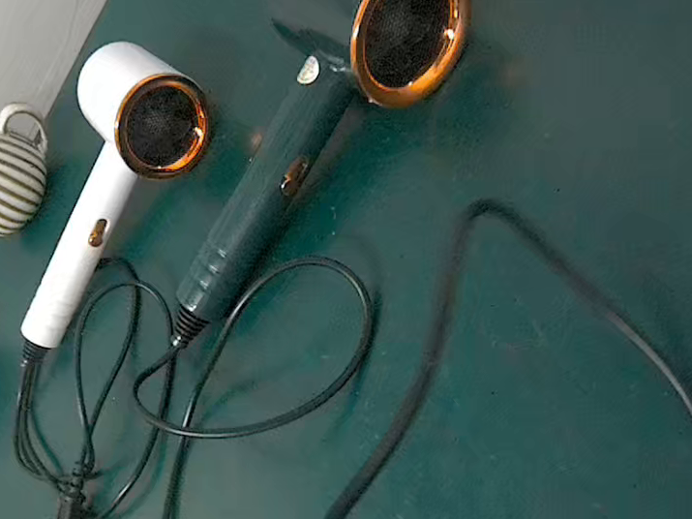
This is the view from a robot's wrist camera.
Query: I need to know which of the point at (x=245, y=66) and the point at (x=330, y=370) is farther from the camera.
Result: the point at (x=245, y=66)
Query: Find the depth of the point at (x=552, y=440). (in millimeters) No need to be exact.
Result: 286 mm
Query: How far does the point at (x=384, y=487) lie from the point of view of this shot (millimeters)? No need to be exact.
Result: 318 mm
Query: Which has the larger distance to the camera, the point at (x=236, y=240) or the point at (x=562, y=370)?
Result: the point at (x=236, y=240)
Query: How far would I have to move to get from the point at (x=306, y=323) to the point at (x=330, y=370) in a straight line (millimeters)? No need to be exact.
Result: 34 mm
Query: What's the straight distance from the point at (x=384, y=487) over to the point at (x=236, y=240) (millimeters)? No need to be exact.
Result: 166 mm
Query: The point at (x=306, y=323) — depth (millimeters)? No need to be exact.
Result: 383 mm
